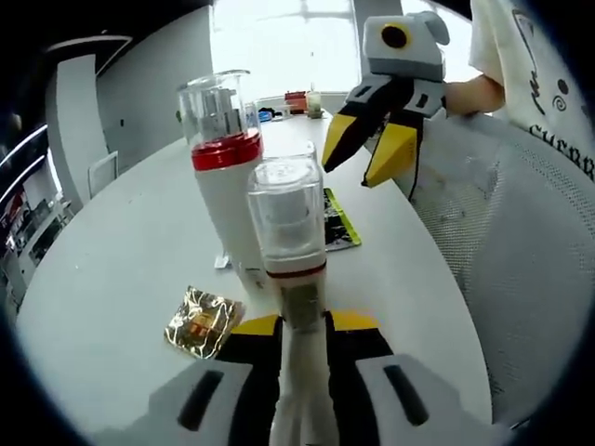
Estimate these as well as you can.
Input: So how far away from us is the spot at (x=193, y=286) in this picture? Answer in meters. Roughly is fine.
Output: 0.17
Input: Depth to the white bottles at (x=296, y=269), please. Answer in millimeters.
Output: 79
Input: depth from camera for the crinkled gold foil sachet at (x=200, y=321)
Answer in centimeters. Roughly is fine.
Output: 14
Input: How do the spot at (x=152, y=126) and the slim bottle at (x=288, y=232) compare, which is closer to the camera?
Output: slim bottle at (x=288, y=232)
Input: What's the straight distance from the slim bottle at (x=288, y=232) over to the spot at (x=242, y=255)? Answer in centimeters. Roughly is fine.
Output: 7
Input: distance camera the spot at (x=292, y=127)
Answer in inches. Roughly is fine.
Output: 32
